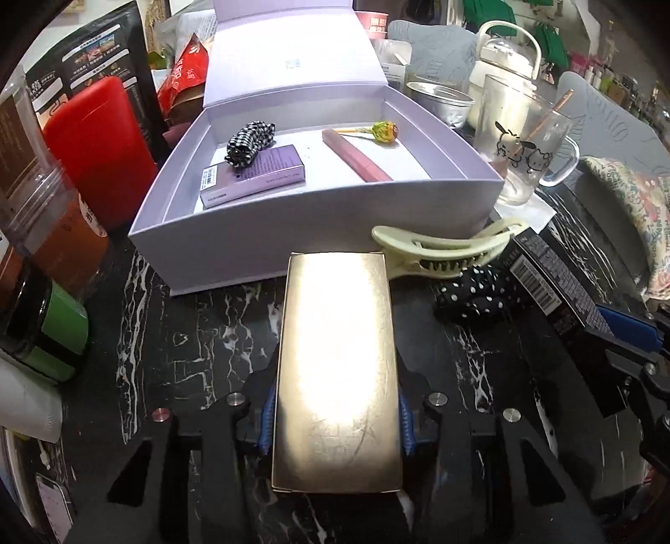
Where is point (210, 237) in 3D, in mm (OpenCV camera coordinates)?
(-63, -24, 120)

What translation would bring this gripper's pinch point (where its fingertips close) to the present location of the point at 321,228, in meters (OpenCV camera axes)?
(-0.006, -0.063, 0.001)

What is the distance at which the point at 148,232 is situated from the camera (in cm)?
10.5

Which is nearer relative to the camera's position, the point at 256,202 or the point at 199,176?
the point at 256,202

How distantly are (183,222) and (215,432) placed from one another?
0.312ft

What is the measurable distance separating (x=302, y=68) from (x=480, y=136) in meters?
0.217

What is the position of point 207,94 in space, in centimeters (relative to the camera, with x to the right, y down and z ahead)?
(-15.0, -22.5, 21.8)

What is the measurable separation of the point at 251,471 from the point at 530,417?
15.4 centimetres

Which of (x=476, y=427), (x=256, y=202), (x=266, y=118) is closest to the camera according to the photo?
(x=476, y=427)

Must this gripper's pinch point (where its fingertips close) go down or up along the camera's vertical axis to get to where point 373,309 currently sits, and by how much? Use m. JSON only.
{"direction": "up", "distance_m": 0.024}

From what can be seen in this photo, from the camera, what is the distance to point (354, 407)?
8.0 centimetres

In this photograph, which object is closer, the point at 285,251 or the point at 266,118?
the point at 285,251

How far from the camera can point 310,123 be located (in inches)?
10.61

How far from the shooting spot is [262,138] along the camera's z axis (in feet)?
0.737

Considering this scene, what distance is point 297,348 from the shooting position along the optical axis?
92 mm

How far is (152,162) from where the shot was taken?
0.207 m

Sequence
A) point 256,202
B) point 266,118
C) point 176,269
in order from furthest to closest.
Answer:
point 266,118
point 176,269
point 256,202

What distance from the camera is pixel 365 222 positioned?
0.133m

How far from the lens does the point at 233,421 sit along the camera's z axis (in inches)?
2.68

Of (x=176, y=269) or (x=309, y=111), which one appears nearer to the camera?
(x=176, y=269)

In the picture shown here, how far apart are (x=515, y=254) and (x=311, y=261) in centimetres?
10.3

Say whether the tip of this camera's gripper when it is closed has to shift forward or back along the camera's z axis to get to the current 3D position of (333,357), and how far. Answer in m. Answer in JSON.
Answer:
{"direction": "back", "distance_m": 0.041}

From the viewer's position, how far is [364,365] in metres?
0.088

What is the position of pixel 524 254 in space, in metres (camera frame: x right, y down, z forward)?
(0.094, -0.015, 0.102)

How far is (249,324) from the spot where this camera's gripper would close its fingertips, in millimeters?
50

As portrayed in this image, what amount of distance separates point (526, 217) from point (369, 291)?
19.5cm

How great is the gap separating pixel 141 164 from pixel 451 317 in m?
0.303
